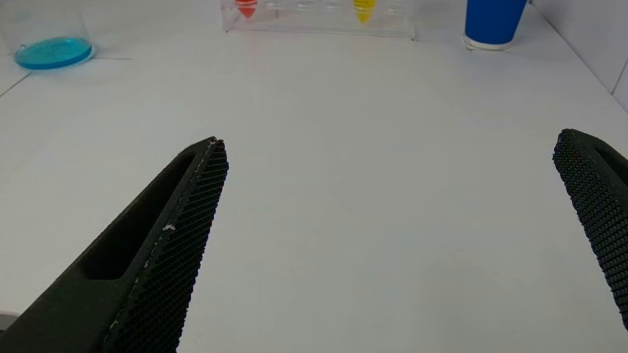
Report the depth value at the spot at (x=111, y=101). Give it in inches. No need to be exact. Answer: Around 16 in.
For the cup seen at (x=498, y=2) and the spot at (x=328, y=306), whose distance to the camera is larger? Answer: The cup seen at (x=498, y=2) is farther.
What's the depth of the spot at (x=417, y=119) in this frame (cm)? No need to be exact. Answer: Its depth is about 38 cm.
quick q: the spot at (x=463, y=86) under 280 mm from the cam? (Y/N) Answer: N
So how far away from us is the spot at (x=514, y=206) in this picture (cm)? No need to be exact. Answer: I'd estimate 30 cm.
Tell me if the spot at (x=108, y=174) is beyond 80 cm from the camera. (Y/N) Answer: N
